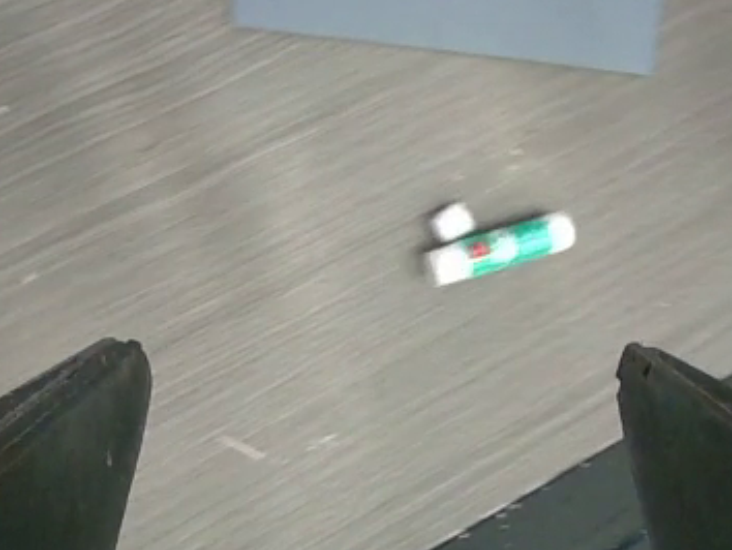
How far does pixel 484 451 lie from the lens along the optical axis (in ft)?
1.411

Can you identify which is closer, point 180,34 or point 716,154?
point 180,34

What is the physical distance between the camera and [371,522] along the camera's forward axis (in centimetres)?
42.0

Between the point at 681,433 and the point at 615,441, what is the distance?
1.155 ft

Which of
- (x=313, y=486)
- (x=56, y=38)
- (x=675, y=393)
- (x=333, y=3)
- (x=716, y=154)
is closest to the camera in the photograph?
(x=675, y=393)

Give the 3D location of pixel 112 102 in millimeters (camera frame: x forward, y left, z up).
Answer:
(361, 111, 76)

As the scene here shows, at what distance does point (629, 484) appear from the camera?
0.454 metres

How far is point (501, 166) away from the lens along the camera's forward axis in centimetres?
40.9

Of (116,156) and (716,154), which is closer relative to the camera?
(116,156)

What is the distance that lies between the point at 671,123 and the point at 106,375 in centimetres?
37.6

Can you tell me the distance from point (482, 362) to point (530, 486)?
77mm

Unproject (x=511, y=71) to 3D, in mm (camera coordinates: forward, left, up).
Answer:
(403, -73, 102)

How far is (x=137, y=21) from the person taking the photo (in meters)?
0.359

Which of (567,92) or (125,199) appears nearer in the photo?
(125,199)

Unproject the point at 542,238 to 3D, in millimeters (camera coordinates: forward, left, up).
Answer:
(408, -90, 18)

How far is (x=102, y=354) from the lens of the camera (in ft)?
0.440

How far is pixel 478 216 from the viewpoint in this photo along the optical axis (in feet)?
1.347

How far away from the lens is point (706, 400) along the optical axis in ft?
0.356

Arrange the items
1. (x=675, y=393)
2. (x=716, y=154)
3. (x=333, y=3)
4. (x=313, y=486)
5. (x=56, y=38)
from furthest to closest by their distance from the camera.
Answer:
(x=716, y=154), (x=313, y=486), (x=333, y=3), (x=56, y=38), (x=675, y=393)

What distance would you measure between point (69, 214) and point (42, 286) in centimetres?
3.4

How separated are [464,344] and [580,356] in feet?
0.222

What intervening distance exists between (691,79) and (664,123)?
28 millimetres

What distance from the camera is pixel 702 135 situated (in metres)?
0.435
